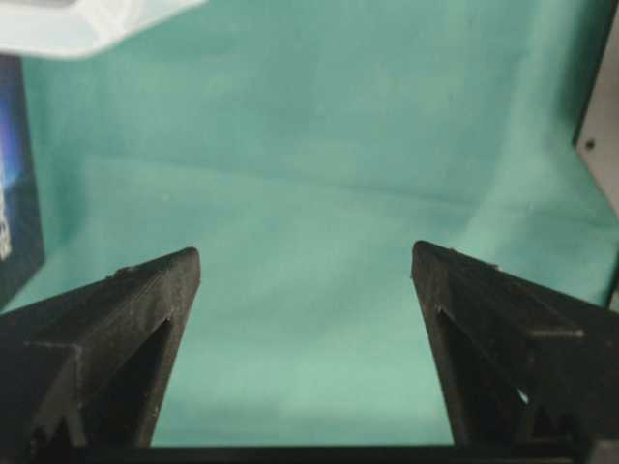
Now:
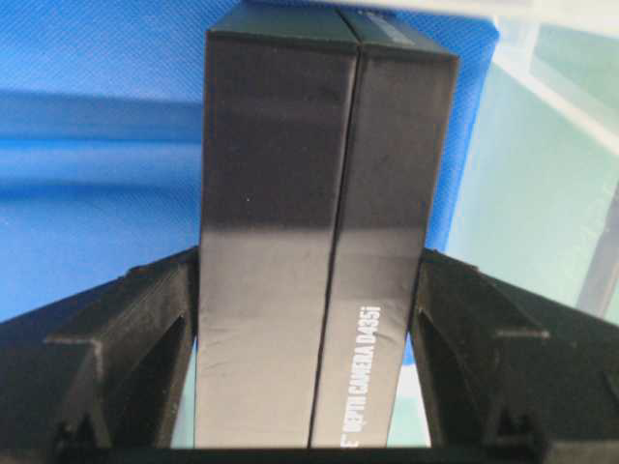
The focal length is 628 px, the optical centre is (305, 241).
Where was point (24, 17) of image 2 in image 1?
out of view
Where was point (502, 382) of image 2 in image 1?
on the gripper
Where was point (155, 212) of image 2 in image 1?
out of view
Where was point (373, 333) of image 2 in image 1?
out of view
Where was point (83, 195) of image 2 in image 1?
out of view
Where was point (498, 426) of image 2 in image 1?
on the gripper
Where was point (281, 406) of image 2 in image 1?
out of view
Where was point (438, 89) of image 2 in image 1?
out of view
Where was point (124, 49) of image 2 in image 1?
out of view
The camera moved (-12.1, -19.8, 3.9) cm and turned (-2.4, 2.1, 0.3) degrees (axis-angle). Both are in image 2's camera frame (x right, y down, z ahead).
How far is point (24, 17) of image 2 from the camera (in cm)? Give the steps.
Match in image 1: out of view, so can't triangulate
Depth ≈ 20.6 cm
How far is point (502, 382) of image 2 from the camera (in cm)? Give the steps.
Match in image 1: it moves with the camera, so can't triangulate
Depth ≈ 9.8 cm
